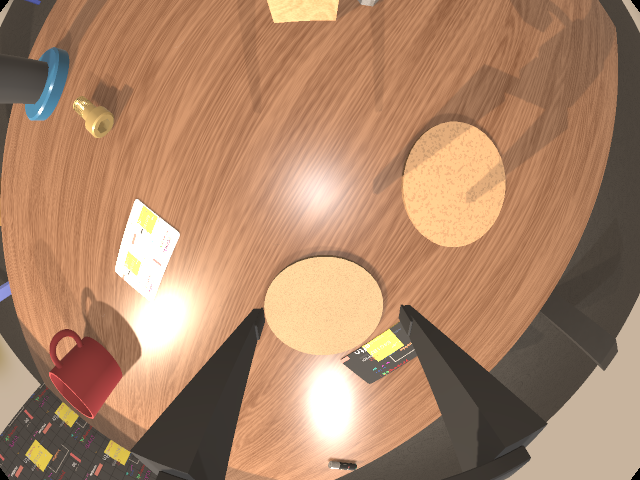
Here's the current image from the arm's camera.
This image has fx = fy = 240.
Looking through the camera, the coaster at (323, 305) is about 7.4 in away.
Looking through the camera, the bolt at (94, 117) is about 4.6 in away.
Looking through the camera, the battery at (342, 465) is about 11.3 in away.
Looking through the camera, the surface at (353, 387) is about 8.9 in away.
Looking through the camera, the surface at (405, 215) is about 6.8 in away.
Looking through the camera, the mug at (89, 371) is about 6.9 in away.
